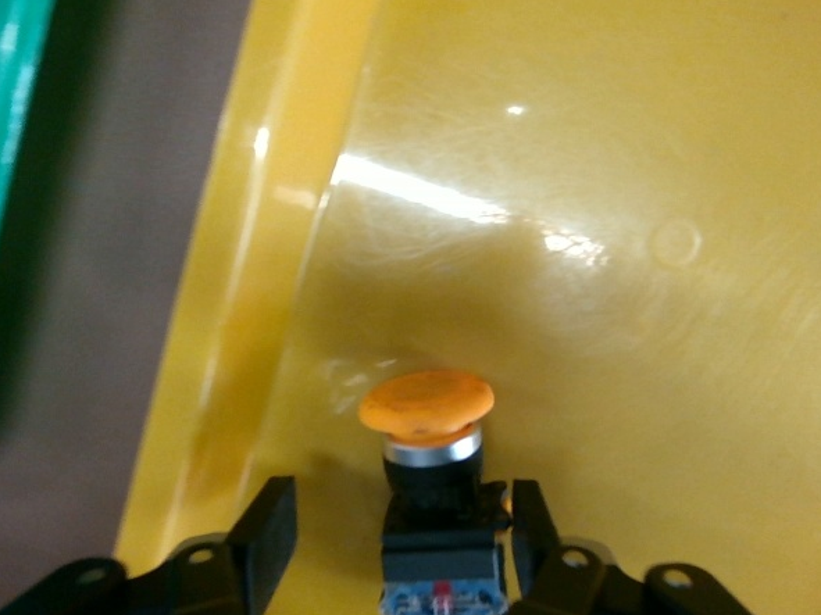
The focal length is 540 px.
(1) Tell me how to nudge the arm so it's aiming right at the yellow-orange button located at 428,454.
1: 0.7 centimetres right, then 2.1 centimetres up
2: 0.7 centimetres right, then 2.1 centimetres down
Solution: 1
